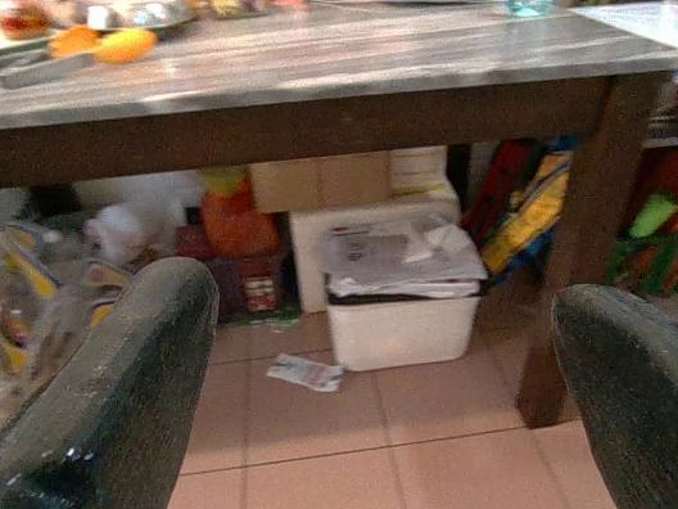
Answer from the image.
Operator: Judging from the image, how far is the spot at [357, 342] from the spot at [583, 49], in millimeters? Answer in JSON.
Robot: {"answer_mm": 676}
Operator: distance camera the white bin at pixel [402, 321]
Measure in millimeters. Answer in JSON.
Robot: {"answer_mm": 1032}
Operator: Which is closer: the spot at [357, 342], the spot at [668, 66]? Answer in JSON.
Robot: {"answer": "spot at [668, 66]"}
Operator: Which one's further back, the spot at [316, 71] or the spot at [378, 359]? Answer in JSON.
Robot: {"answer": "spot at [378, 359]"}
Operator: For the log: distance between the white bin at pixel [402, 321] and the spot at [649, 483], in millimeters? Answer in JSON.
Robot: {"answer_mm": 969}
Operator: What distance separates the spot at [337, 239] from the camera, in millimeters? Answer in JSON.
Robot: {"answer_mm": 1088}
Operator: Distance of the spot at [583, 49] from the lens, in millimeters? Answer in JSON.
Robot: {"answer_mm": 576}
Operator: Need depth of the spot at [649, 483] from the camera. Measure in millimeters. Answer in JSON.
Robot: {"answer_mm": 71}
